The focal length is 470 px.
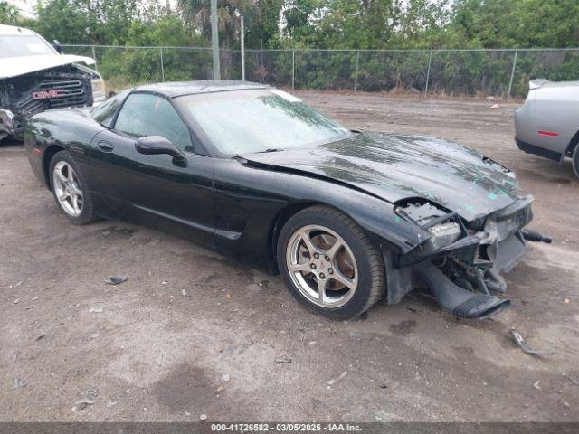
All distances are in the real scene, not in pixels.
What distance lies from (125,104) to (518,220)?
135 inches

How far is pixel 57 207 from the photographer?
5297 millimetres

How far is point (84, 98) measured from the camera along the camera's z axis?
29.2 feet

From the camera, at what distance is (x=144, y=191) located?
3887 millimetres

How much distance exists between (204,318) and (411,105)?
13.9 m

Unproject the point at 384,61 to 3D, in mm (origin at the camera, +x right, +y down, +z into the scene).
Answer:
(3753, -6160, 18547)

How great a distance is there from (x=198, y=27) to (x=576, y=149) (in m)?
18.1

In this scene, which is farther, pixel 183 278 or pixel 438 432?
pixel 183 278

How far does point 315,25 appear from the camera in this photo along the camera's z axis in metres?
22.1

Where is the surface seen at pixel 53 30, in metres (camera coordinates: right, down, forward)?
(-12.50, -9.91, 24.78)

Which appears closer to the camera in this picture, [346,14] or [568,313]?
[568,313]

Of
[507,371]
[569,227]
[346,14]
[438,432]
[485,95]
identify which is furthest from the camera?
[346,14]

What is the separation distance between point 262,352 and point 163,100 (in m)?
2.28

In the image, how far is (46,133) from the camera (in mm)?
4750

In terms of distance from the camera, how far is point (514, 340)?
2785 mm

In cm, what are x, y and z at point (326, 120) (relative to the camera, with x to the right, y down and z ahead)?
(35, -91, 441)

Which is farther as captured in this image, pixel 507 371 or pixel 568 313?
pixel 568 313

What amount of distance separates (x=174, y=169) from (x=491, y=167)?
8.14 ft

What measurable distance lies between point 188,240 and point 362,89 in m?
16.8

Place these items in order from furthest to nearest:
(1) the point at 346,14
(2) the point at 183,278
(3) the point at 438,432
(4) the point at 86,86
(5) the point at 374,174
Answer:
1. (1) the point at 346,14
2. (4) the point at 86,86
3. (2) the point at 183,278
4. (5) the point at 374,174
5. (3) the point at 438,432

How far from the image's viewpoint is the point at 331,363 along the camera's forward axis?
2625mm

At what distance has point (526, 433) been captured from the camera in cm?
213

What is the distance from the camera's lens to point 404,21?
66.4ft
